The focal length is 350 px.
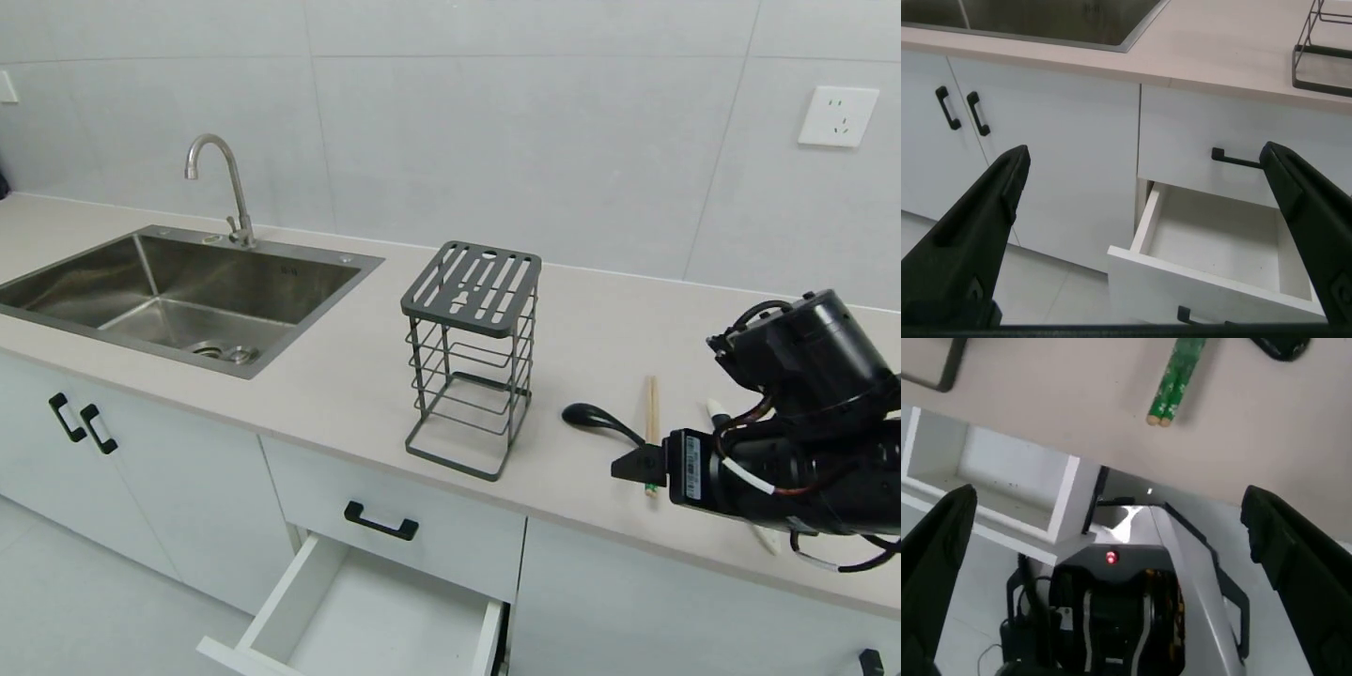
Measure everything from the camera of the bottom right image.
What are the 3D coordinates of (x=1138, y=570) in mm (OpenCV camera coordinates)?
(25, 148, 809)

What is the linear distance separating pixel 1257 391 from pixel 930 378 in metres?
0.222

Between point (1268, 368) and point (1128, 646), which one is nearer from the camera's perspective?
point (1268, 368)

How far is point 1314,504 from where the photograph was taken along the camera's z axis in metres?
0.207

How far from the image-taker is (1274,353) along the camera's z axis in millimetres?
191

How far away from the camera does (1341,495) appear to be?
20.4 cm

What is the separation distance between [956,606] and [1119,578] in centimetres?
72.7

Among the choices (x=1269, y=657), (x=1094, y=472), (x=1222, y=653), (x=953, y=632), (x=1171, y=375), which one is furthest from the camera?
(x=953, y=632)

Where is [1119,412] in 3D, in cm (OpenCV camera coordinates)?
(-0.5, -6.1, 22.2)

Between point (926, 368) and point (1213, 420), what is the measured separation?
206mm

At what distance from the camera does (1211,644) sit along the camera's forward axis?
760 mm

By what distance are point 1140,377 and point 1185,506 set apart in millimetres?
730

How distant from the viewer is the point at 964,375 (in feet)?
0.780

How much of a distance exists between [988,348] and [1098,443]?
0.107 m

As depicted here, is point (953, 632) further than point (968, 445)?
Yes

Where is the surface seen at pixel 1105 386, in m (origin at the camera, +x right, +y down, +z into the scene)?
(-0.013, -0.078, 0.222)

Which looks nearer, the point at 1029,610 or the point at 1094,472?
the point at 1094,472

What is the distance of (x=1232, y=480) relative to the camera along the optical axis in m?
0.213

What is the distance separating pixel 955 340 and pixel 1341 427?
24.7 centimetres

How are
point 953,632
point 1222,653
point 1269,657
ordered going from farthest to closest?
point 953,632
point 1269,657
point 1222,653

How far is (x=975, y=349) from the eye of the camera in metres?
0.235

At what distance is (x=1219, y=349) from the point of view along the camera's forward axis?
0.210m

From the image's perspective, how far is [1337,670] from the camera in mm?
83
